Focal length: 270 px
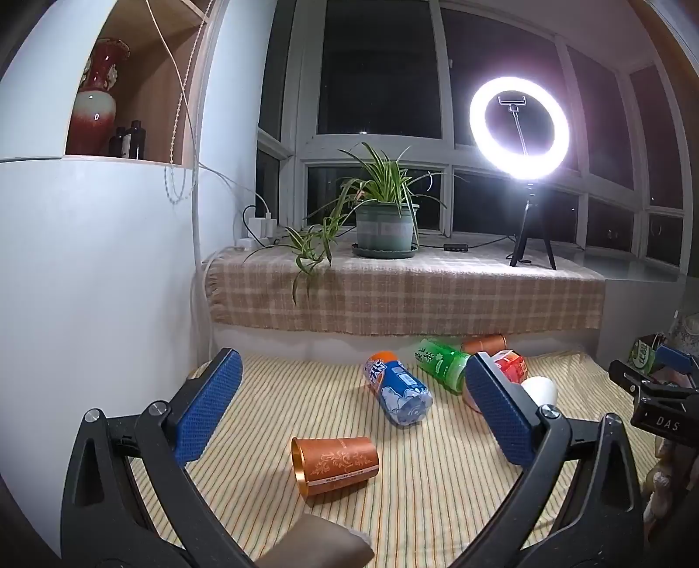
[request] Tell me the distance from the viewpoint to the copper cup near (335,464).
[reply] 22.1 centimetres
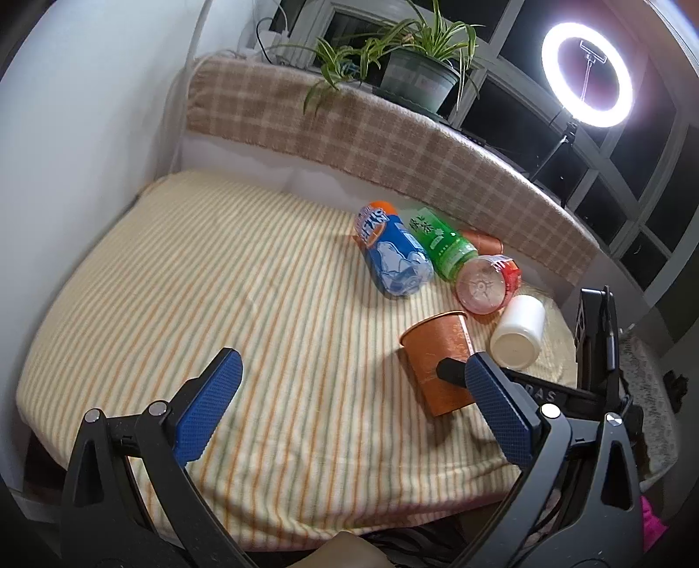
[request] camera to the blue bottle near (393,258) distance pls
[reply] 30.6 centimetres
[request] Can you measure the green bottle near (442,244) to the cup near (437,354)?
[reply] 22.1 centimetres
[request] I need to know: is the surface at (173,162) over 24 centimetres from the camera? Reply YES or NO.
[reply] YES
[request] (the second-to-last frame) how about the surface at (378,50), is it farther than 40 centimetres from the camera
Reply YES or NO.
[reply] YES
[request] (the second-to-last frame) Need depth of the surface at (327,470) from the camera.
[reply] 21.5 centimetres
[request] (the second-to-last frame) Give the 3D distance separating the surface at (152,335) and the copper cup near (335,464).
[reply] 37.4 centimetres
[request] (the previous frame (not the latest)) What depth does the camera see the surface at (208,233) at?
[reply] 53.9 centimetres
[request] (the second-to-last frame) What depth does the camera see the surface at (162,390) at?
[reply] 37.4 centimetres
